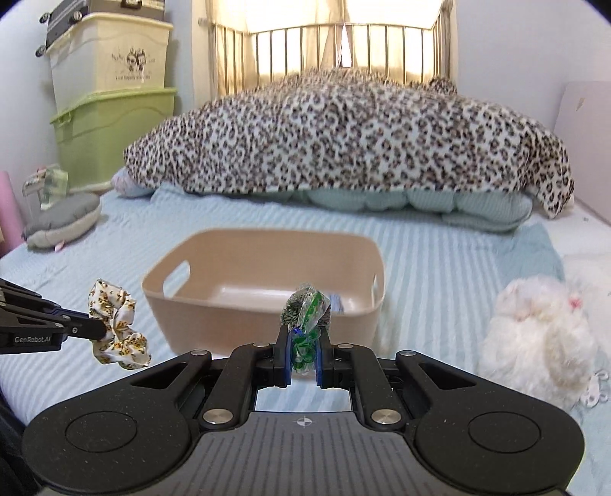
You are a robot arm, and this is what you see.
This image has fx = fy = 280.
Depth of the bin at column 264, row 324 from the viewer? 0.279 m
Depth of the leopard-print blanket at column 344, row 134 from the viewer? 0.685 m
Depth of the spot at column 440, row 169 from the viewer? 0.634 m
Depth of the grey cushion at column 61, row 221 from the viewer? 0.615 m
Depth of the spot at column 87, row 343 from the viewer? 0.359 m
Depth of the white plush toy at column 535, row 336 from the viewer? 0.252 m
